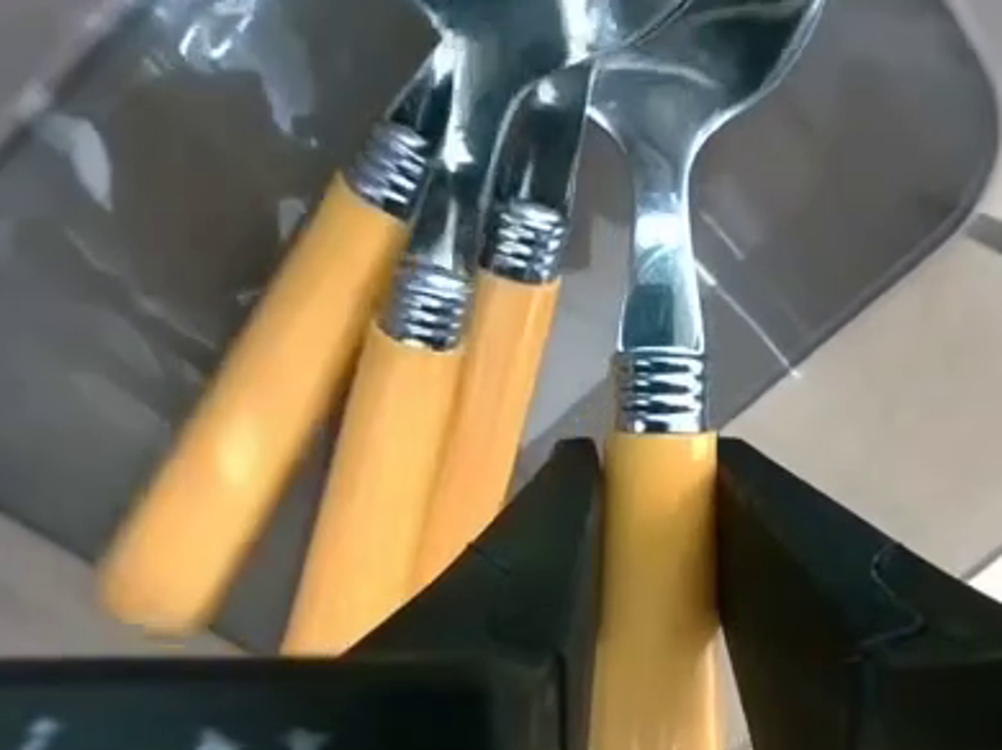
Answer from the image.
Moving a pointer leftward across the image, is the orange handle at x=193, y=525 reached after the spoon at x=679, y=86?
Answer: yes
In a NumPy image array indexed as img[row, col] with row 0 at the top, is the row index of the spoon at x=679, y=86 larger than that of the orange handle at x=193, y=525?
Answer: no
With the photo rotated by two full turns, is the spoon at x=679, y=86 to the left or right of the orange handle at x=193, y=525?
Answer: right
After rotating the image 180 degrees, would the orange handle at x=193, y=525 be shown lower than the spoon at x=679, y=86?
Answer: no
